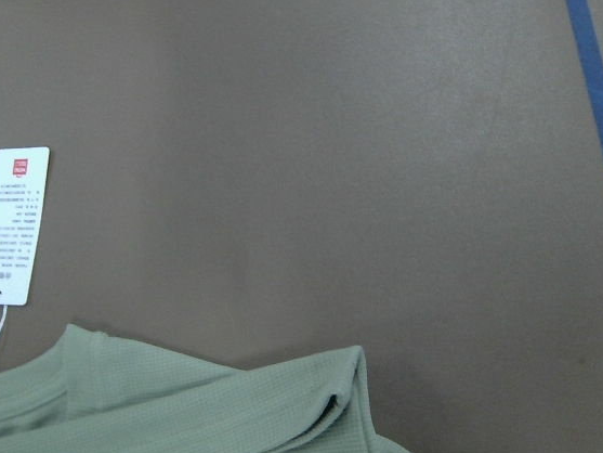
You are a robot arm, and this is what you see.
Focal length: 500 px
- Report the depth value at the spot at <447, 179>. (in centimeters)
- Somewhere near 26.3 centimeters.
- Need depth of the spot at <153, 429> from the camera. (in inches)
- 10.3 inches or so.
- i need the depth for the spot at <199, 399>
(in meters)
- It's 0.261 meters away.
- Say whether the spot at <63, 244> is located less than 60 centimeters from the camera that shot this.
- Yes
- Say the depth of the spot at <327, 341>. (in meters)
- Roughly 0.258 meters from the viewpoint.
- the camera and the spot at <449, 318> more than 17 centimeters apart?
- Yes
